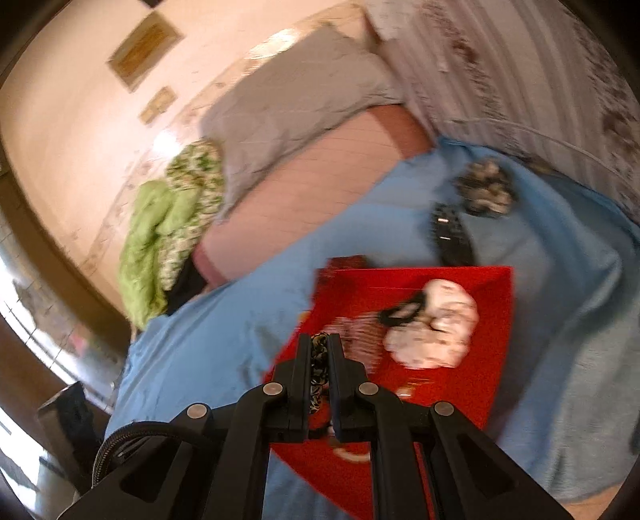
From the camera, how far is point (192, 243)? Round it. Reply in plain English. 72 centimetres from the camera.
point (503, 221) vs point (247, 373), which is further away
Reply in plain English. Point (247, 373), it's more distant.
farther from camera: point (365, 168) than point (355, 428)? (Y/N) Y
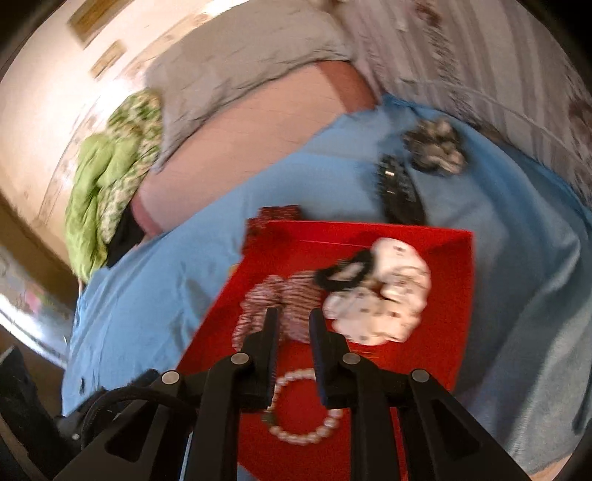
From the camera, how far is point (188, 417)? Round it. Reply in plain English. 6 centimetres from the camera.
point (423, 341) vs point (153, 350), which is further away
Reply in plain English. Point (153, 350), it's more distant.
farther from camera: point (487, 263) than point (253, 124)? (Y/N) N
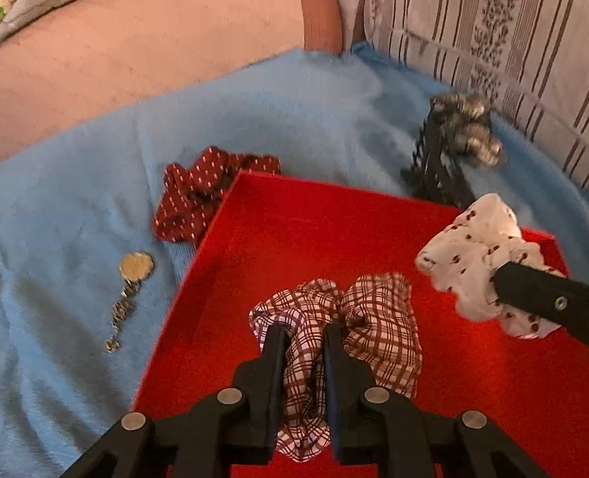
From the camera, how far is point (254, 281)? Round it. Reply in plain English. 19 centimetres from the camera.
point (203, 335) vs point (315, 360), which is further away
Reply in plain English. Point (203, 335), it's more distant.
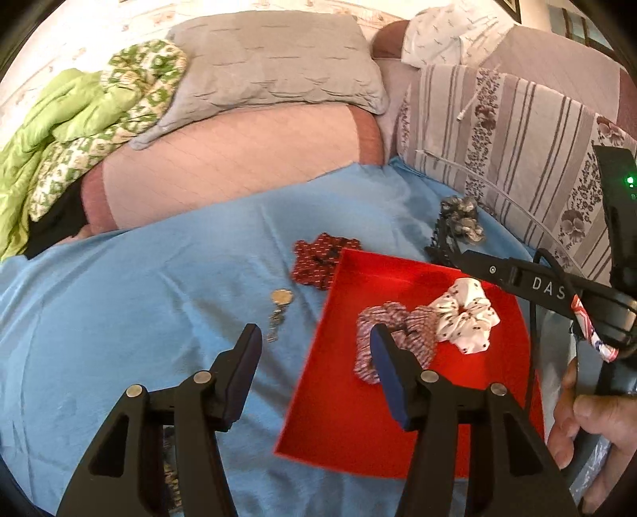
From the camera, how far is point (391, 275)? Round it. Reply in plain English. 30 centimetres from the camera.
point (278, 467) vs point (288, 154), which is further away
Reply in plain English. Point (288, 154), it's more distant.
